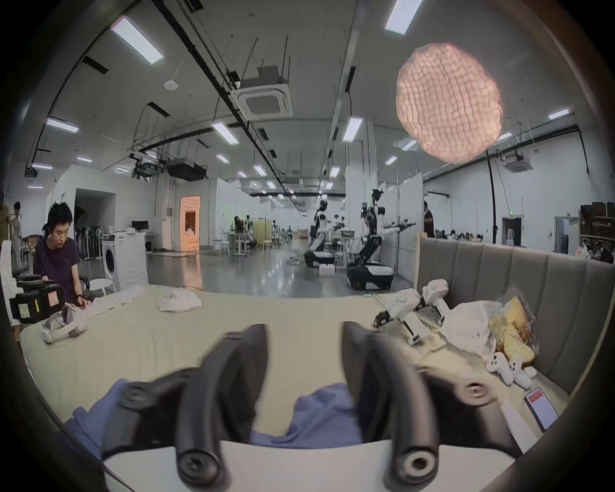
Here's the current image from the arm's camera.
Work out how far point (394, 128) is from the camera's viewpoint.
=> From the lens, point (394, 128) is about 547.0 cm away.
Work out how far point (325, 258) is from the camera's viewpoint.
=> From the lens, point (325, 258) is about 403.3 cm away.
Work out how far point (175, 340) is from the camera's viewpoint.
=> From the lens, point (175, 340) is about 48.3 cm away.
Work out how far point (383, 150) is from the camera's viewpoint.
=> From the lens, point (383, 150) is about 624.1 cm away.
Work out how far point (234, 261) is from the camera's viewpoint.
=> From the lens, point (234, 261) is about 472.9 cm away.
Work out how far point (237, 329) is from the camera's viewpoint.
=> From the lens, point (237, 329) is about 64.5 cm away.
